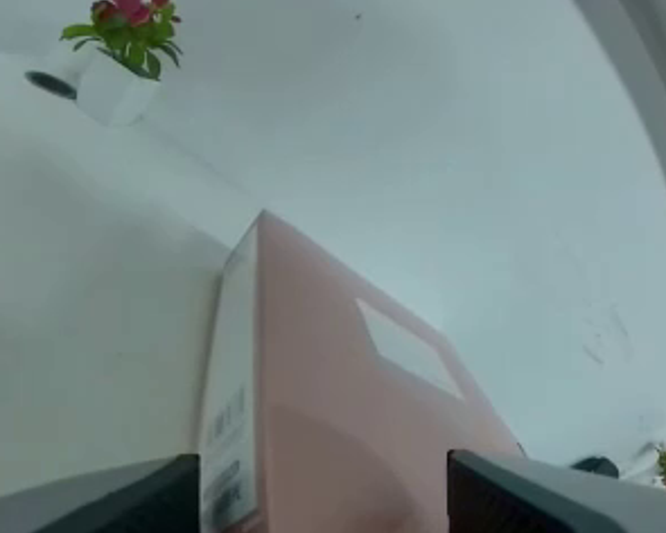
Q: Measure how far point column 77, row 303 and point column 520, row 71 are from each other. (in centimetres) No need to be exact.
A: 62
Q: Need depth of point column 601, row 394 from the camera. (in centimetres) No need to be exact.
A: 82
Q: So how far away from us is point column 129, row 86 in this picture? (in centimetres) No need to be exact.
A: 32
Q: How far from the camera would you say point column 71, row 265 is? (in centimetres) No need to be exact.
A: 20
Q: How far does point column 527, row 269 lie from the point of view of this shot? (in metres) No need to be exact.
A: 0.60
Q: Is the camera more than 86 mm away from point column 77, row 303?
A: Yes.
